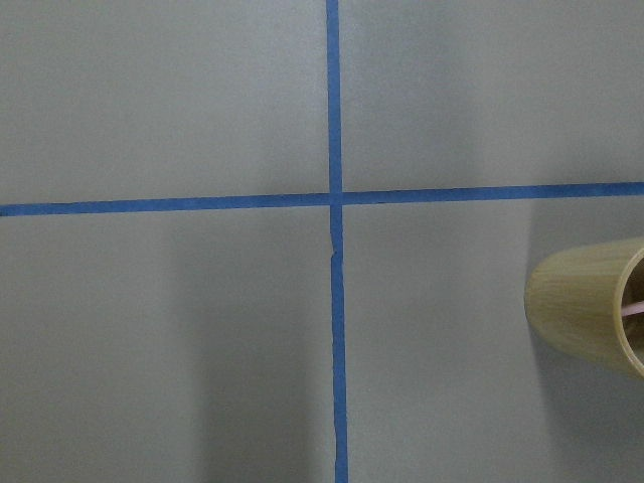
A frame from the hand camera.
Let me know the depth of the spot at (66,122). [cm]
Answer:
Around 39.6 cm
Compute the depth of the spot at (134,259) in camera coordinates. [cm]
Answer:
Around 38.5 cm
Find out if the spot at (193,119) is farther than 19 cm from the camera
Answer yes or no.
Answer:
Yes
How far off is the spot at (615,436) from whoever took this picture? [cm]
Answer:
Around 34.7 cm
